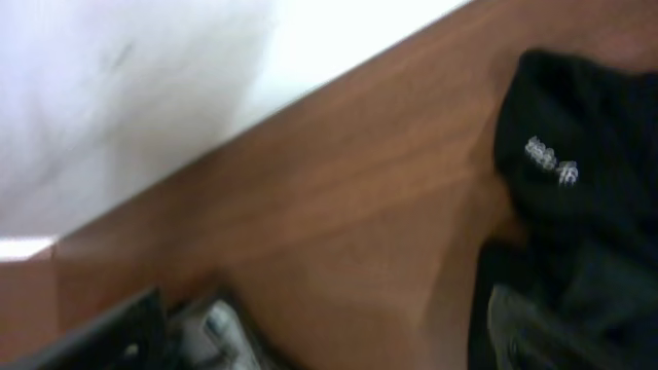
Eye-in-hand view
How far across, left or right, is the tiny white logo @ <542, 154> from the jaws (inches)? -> right: 6.2
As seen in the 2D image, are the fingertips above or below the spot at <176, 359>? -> above
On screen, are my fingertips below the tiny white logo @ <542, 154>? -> yes
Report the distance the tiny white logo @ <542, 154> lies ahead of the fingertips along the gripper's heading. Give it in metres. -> 0.160
